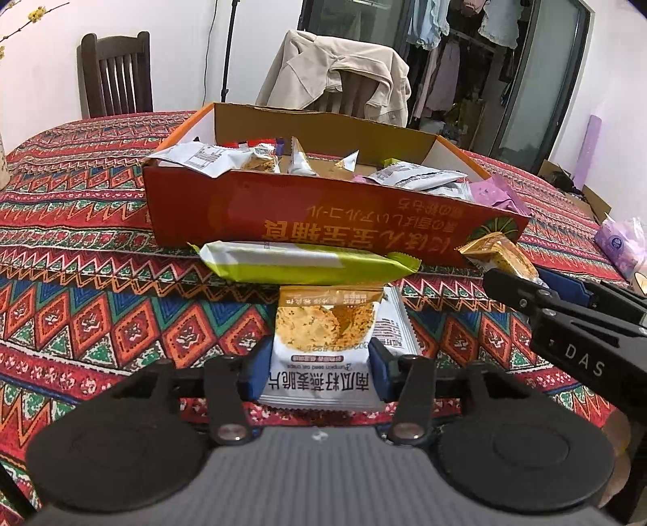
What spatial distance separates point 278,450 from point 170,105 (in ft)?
5.023

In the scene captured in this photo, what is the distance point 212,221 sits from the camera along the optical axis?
0.672ft

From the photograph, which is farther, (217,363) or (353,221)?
(353,221)

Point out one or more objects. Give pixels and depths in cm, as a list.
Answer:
- white oat-crisp packet (321,344): 14.9 cm
- beige jacket (339,68): 94.8 cm
- purple wrapper (495,194): 25.6 cm
- patterned tablecloth (81,316): 15.3 cm
- small orange-fronted packet (499,252): 16.4 cm
- orange cardboard box (332,223): 21.7 cm

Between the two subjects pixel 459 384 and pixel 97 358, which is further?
pixel 97 358

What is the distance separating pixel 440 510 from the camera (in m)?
0.036

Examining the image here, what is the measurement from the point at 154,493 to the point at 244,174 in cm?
17.7

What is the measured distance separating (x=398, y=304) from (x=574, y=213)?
720mm

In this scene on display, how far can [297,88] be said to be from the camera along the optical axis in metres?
0.964

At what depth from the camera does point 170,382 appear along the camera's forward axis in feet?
0.261

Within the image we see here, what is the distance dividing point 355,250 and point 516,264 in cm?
11.1

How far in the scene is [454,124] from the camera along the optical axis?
3.344m

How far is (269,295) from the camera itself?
20.2 cm

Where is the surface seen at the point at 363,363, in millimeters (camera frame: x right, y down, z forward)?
(20, 45, 139)

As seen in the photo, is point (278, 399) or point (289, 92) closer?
point (278, 399)

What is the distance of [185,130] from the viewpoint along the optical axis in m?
0.242

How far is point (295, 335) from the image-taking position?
0.154 metres

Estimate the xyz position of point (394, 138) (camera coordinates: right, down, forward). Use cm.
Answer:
(10.5, -18.8, 39.6)
